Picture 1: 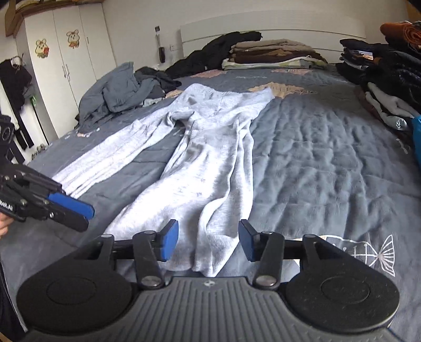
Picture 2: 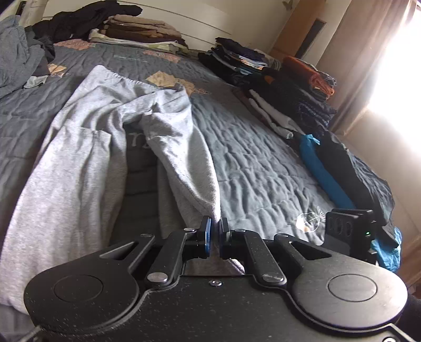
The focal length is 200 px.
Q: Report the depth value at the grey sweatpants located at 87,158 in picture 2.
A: 26.2 centimeters.
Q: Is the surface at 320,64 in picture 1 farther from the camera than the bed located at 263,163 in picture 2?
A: Yes.
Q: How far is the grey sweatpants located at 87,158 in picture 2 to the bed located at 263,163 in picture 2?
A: 41.1 centimeters.
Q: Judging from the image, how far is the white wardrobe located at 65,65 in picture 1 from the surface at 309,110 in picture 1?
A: 243.5 centimeters.
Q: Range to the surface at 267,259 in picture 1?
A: 6.9 centimeters.
